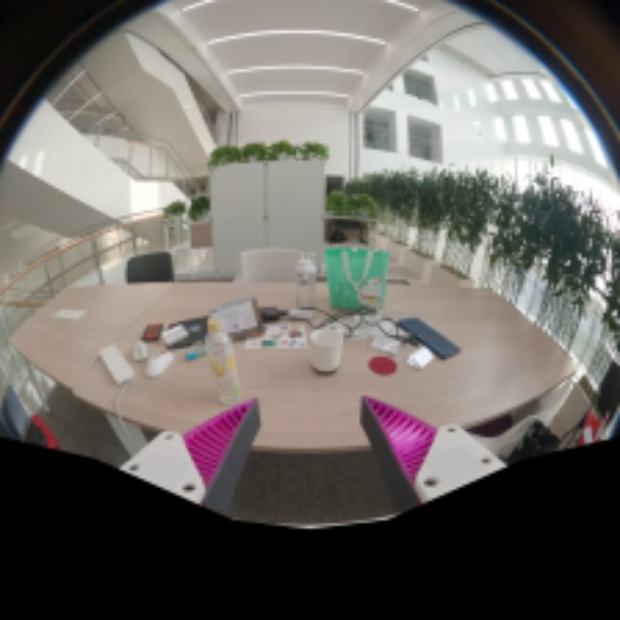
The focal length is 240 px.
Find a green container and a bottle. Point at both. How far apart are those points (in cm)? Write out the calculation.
Green container: pixel (363, 286), depth ≈ 98.7 cm
Bottle: pixel (220, 352), depth ≈ 48.0 cm
Difference in the image plane ≈ 45.2 cm
Depth difference = 98.7 - 48.0 = 50.7 cm
Total distance = √(difference in the image plane² + depth difference²) = √(45.2² + 50.7²) = 67.9 cm
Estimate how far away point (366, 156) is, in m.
7.49
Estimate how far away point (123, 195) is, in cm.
293.1
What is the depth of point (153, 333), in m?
0.79
